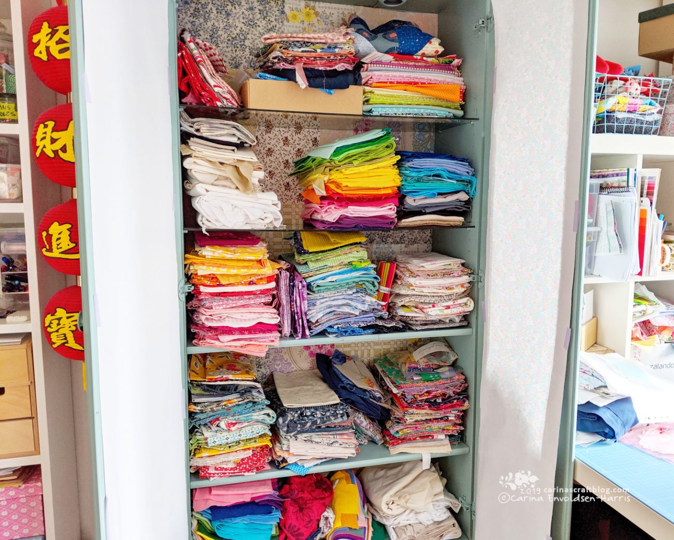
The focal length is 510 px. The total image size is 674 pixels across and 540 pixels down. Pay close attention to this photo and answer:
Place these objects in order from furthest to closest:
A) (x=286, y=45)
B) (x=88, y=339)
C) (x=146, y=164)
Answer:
(x=286, y=45)
(x=146, y=164)
(x=88, y=339)

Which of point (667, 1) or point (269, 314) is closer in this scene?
point (269, 314)

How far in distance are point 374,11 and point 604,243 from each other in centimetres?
128

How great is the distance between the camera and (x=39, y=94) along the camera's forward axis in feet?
5.95

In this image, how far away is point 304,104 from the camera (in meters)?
1.74

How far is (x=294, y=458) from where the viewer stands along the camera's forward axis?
182 cm

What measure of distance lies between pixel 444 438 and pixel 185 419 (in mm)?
989

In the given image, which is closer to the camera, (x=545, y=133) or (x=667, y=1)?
(x=545, y=133)

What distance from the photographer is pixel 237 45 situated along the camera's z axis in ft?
6.35

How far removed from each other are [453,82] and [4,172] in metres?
1.63

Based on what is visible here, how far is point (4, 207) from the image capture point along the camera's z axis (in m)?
1.72

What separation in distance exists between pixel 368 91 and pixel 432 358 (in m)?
1.06

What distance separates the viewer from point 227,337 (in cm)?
168

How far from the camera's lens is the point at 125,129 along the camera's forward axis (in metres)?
1.33

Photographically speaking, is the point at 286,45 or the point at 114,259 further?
the point at 286,45

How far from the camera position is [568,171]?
150 cm

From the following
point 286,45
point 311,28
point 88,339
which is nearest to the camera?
point 88,339

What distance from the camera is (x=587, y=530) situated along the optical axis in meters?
1.77

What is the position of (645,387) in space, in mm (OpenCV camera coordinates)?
(1117, 426, 1856)

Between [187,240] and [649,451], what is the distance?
175 cm

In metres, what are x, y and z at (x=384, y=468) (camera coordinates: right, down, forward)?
(0.20, 0.83, 2.14)

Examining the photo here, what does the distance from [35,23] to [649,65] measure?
8.06ft

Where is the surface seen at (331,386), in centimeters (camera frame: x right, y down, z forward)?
(-2, 46, 204)
